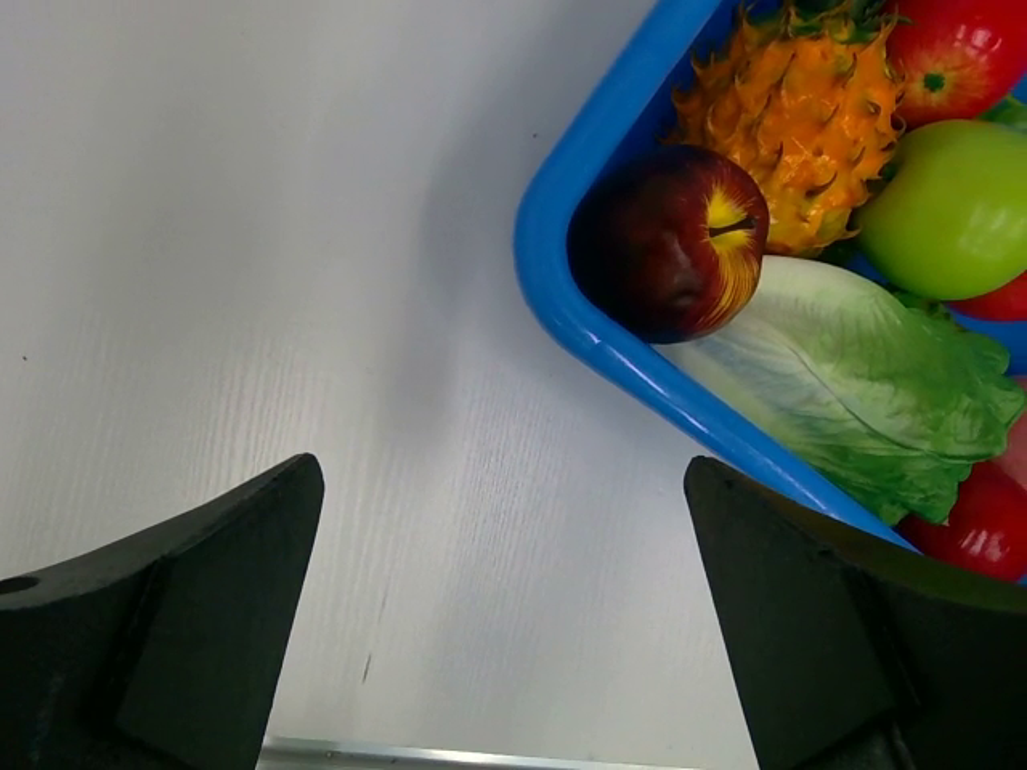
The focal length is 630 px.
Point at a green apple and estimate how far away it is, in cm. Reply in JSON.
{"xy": [942, 231], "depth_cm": 27.3}
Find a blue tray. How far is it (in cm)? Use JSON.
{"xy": [626, 113], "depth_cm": 21.7}
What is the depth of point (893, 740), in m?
0.07
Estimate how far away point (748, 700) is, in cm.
11.5
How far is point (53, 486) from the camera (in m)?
0.30
